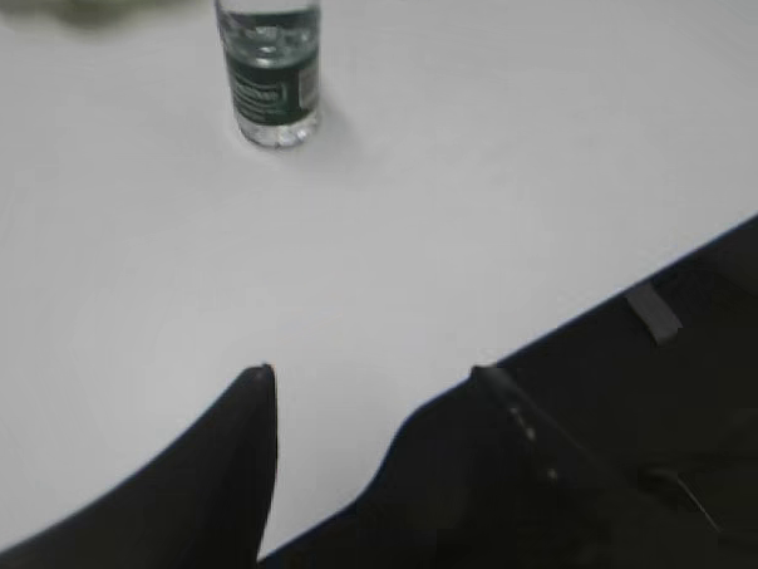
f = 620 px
| the bottle at 269,4 offset left or right of the gripper | left: 0.05 m |
| fingers to the bottle at 269,4 forward along the gripper's pointing direction | 0.23 m |
| the bottle at 269,4 up/down offset (gripper frame) | up: 0.08 m |
